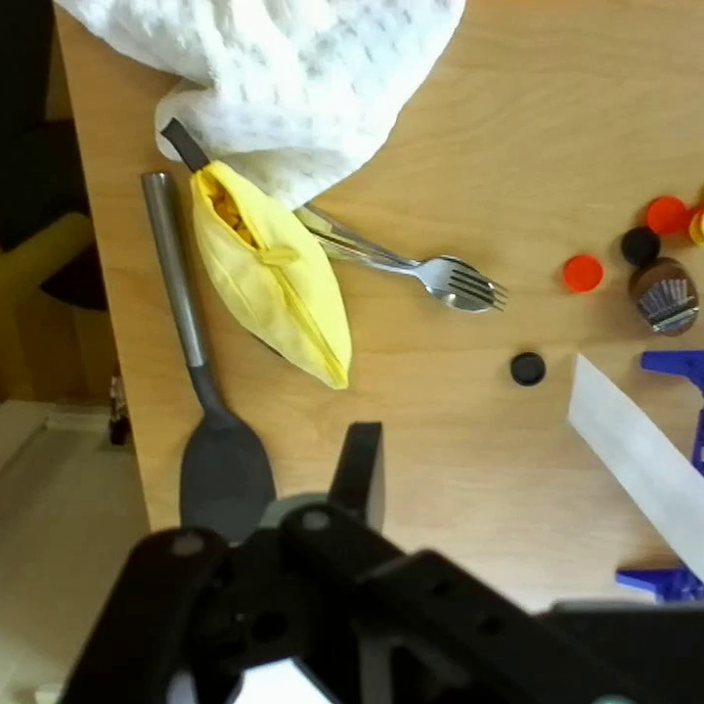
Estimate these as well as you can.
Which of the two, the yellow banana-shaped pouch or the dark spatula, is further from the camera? It would be the dark spatula.
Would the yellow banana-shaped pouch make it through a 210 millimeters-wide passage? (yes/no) Yes.
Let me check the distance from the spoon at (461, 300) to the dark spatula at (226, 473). roughly 282 millimeters
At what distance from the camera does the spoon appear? Roughly 605 millimeters.
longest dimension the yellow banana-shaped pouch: I'd say 207 millimeters.
